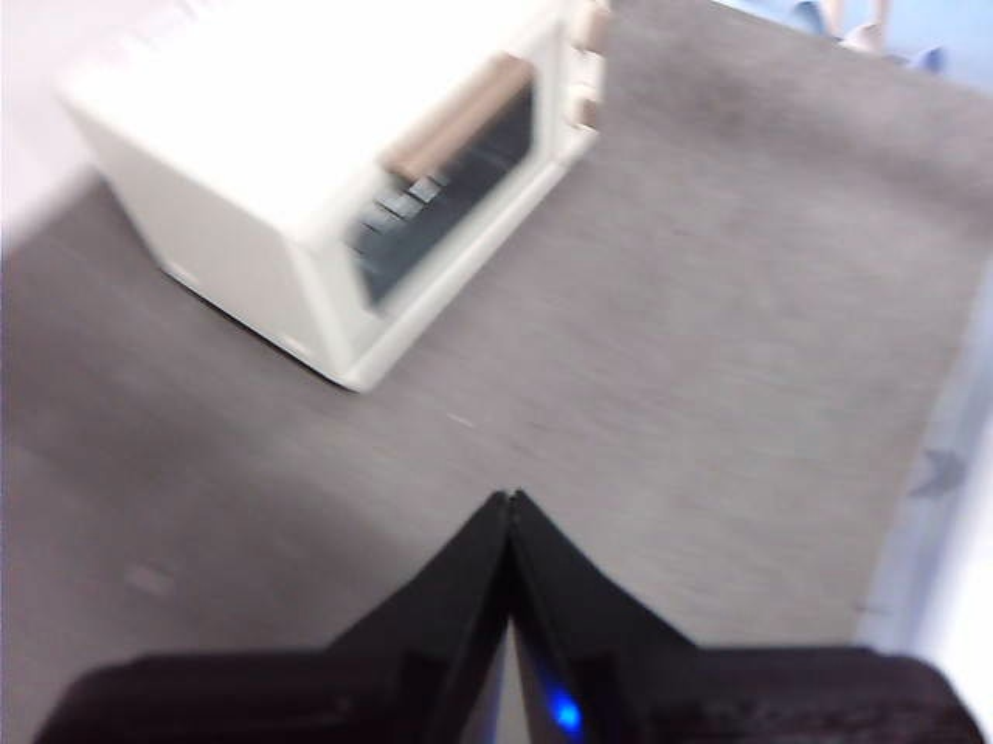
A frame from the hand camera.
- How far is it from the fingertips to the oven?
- 13.4 in
